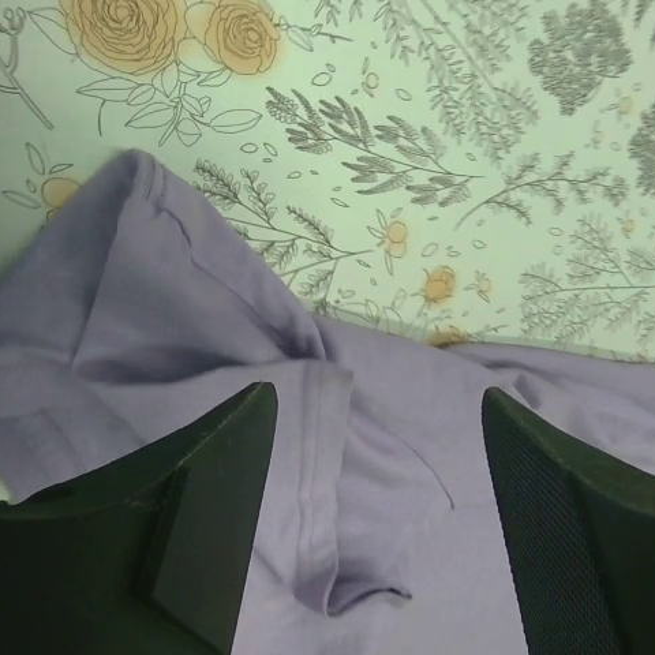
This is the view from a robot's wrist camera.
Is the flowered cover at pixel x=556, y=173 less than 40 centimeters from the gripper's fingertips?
yes
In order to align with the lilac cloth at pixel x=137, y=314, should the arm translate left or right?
left
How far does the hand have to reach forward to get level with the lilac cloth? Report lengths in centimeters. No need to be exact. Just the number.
5
